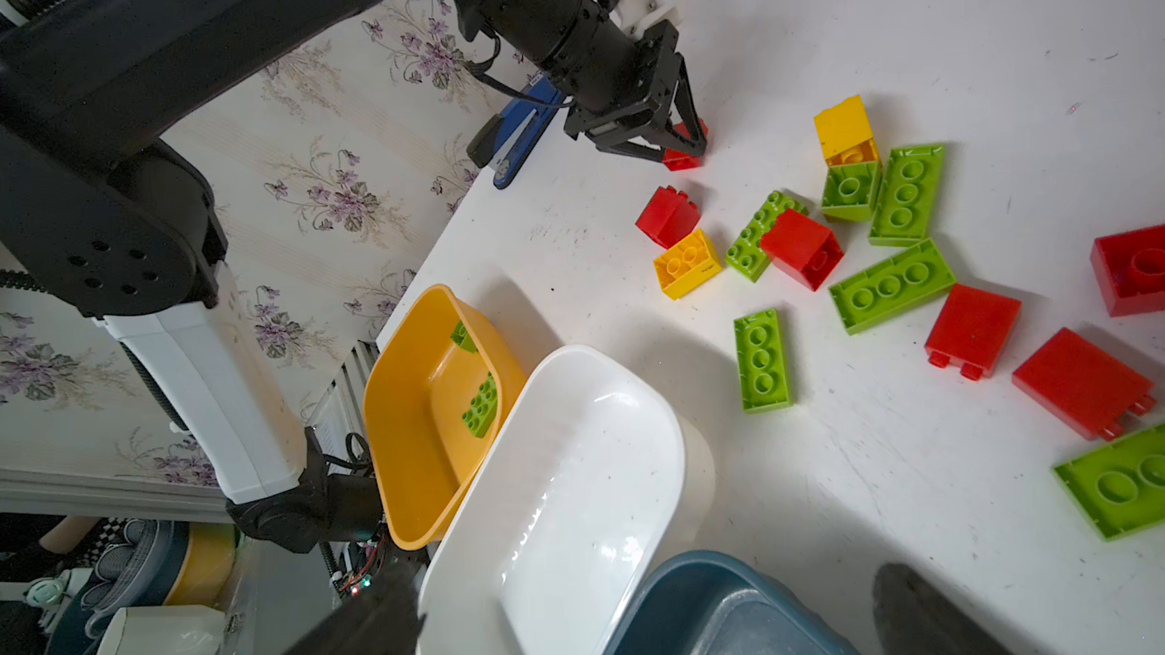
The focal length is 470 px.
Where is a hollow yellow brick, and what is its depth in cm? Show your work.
Position in the image: (686, 265)
Edges: (659, 283), (712, 247)
Size in the image = sqrt((712 - 659)**2 + (283 - 247)**2) = 64 px
True size ~ 5.1 cm
Distance = focal length * true size / size in the image = 470 * 5.1 / 64 = 37.5 cm
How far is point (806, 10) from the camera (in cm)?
42.2
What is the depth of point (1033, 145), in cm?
27.5
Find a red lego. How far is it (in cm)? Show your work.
Position in the image: (1072, 376)
Edges: (1061, 419), (1109, 355)
Size in the image = sqrt((1109 - 1061)**2 + (419 - 355)**2) = 80 px
True size ~ 3.4 cm
Distance = focal length * true size / size in the image = 470 * 3.4 / 80 = 20.0 cm
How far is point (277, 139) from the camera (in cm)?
60.5
